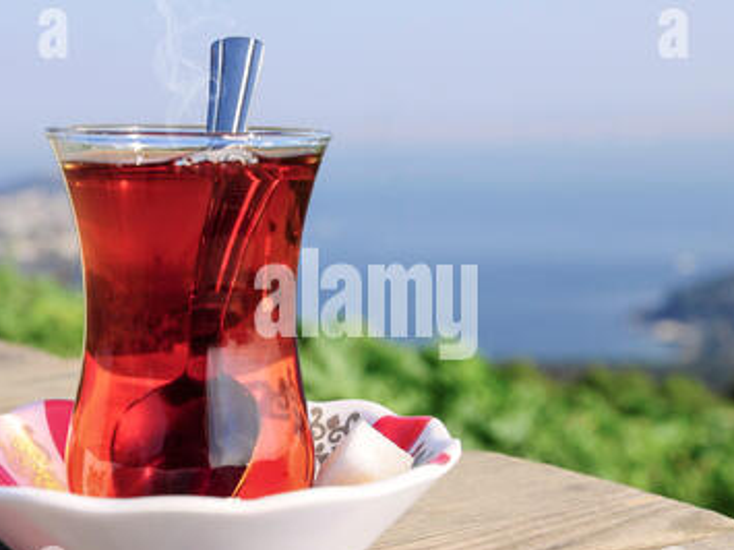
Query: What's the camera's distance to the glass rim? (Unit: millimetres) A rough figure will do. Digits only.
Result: 378
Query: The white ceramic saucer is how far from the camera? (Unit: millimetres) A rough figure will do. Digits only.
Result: 352
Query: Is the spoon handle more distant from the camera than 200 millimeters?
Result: yes
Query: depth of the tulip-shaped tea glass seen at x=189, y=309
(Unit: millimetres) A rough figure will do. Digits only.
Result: 386
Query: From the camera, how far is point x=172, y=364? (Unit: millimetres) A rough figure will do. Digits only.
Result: 387
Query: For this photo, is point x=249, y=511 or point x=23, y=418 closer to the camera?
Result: point x=249, y=511
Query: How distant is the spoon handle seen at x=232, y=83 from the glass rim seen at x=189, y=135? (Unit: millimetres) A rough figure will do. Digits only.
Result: 23
